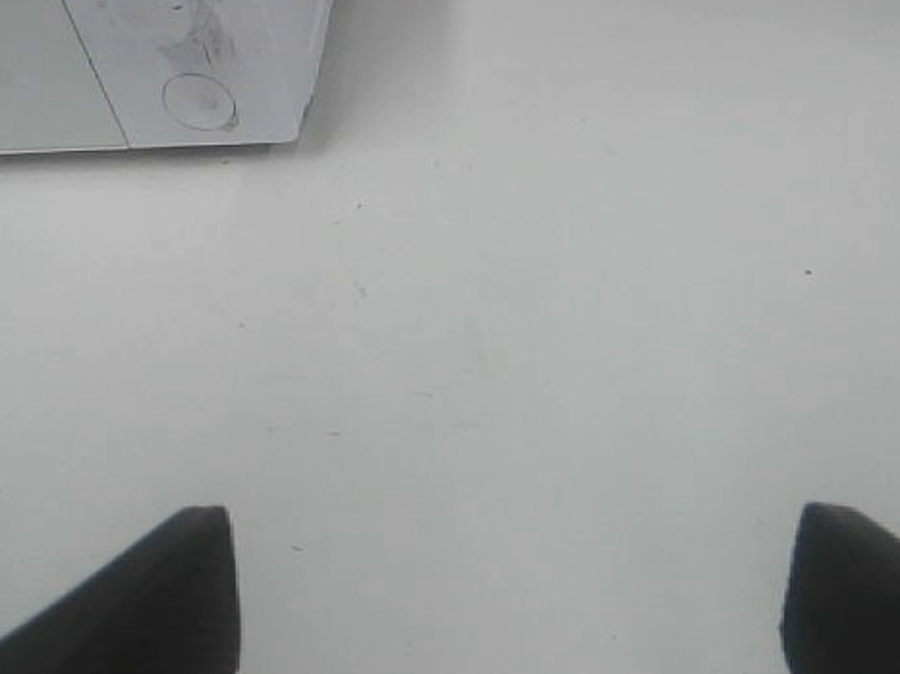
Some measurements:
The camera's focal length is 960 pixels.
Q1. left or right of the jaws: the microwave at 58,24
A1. left

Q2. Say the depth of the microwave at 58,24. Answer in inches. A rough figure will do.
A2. 18

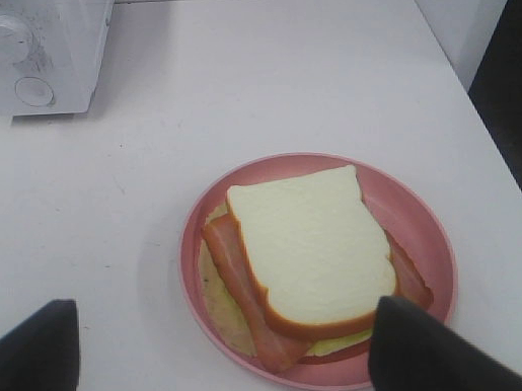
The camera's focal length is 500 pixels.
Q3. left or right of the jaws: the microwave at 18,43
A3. left

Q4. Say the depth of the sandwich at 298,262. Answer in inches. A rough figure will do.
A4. 14

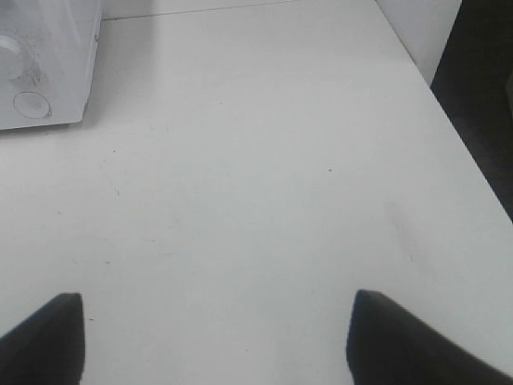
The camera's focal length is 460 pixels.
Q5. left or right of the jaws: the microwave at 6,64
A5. left

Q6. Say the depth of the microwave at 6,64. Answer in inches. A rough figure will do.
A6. 17

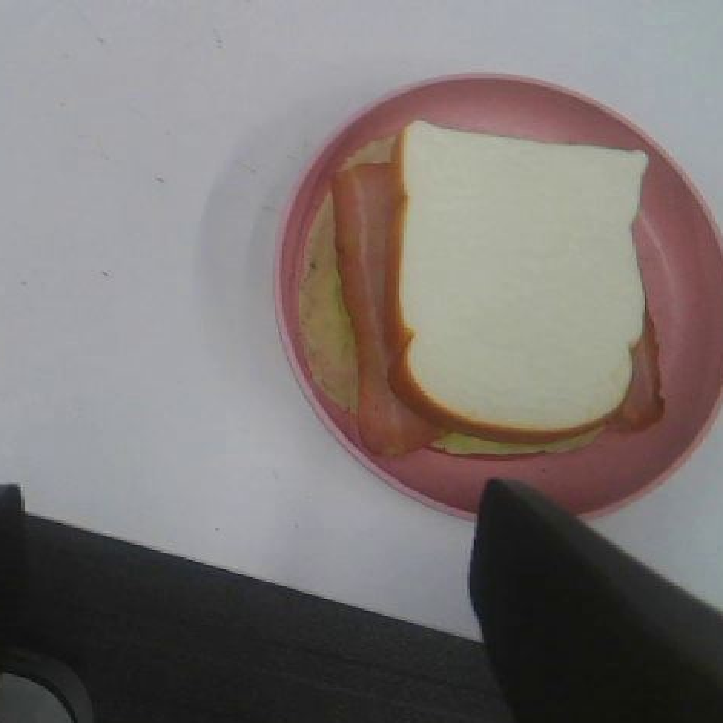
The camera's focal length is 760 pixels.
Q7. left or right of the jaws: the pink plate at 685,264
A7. right

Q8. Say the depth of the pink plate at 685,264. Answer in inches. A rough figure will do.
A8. 14

